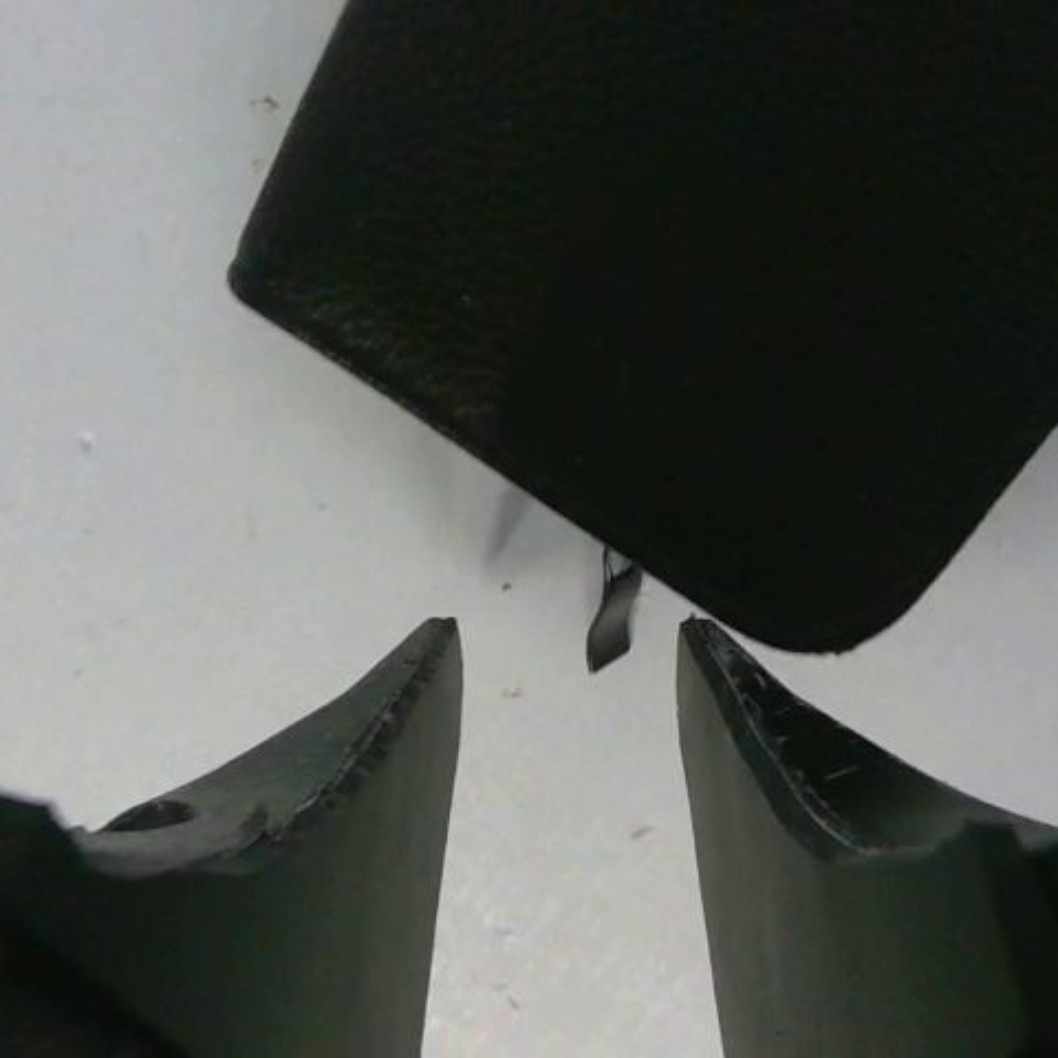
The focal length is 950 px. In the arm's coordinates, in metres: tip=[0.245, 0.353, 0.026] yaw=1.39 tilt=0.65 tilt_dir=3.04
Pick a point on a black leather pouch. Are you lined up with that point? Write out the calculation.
Black leather pouch: at (741, 252)
Going straight down, the gripper lands at: (573, 615)
Error right in the image ≈ 0.022 m
Error up in the image ≈ 0.059 m
Image right, in the arm's axes = (cos(yaw), sin(yaw)) = (cos(1.39), sin(1.39)) = (0.180, 0.984)
Image up, in the arm's axes = (-sin(yaw), cos(yaw)) = (-0.984, 0.180)
Move = error right × image right + error up × image up = 0.022 × (0.180, 0.984) + 0.059 × (-0.984, 0.180) = (-0.054, 0.032) m
Goal = tip + move = (0.245, 0.353) + (-0.054, 0.032) = (0.191, 0.385) m
Length of the move = √((-0.054)² + 0.032²) = 0.063 m
Lined up (within 0.02 m)? 0.063 ≥ 0.02, so no
